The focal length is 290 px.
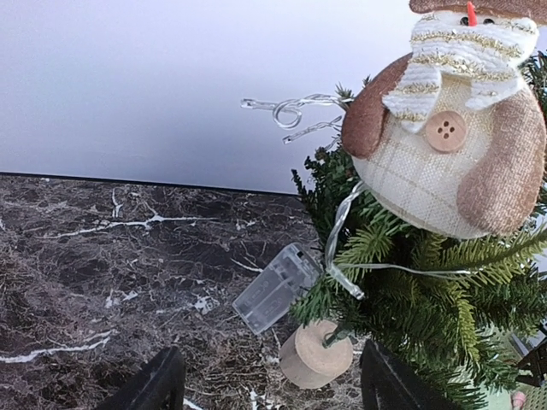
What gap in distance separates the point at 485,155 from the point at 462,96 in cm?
2.1

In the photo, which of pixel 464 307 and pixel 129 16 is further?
pixel 129 16

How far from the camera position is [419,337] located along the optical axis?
14.2cm

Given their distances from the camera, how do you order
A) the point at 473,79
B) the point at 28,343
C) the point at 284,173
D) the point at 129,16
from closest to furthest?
the point at 473,79, the point at 28,343, the point at 129,16, the point at 284,173

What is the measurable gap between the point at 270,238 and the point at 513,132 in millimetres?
448

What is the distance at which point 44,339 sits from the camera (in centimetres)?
22.8

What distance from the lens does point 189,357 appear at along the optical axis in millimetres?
288

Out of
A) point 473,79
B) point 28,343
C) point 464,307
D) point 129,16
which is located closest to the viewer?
point 473,79

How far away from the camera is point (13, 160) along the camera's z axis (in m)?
0.387

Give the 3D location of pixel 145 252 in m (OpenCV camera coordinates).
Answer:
(-0.166, 0.064, 0.379)

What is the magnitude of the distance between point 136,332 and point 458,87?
1.134ft

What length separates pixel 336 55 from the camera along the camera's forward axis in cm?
48.4

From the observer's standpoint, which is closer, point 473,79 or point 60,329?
point 473,79

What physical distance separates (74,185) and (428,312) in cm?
50.5

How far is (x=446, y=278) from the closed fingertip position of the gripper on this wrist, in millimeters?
107

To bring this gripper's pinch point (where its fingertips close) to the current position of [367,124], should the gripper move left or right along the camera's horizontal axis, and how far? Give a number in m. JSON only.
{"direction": "right", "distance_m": 0.036}

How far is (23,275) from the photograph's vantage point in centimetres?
26.8

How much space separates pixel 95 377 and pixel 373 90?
12.96 inches

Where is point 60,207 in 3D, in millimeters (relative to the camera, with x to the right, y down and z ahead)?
(-314, 1, 373)

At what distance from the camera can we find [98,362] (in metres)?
0.240

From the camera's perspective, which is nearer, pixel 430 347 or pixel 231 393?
pixel 430 347

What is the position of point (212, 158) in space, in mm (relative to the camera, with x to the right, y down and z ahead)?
(-101, -91, 544)

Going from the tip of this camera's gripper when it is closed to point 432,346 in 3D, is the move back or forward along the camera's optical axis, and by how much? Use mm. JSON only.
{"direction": "forward", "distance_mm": 40}

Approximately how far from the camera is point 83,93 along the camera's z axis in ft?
1.240

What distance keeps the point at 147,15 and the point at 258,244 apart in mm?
400

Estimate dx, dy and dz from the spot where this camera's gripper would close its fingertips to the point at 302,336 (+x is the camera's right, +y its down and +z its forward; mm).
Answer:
(38, 92, 215)

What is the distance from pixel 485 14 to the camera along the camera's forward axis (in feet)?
0.237
